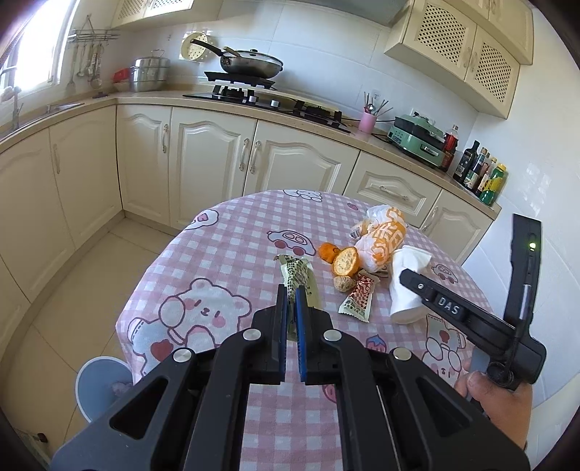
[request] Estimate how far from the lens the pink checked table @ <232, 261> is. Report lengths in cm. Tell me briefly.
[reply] Close to 25.1 cm.
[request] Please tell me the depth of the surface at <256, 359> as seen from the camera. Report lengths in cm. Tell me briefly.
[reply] About 7.0 cm from the camera.
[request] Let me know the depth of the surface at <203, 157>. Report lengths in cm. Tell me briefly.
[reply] Looks like 87.9 cm.
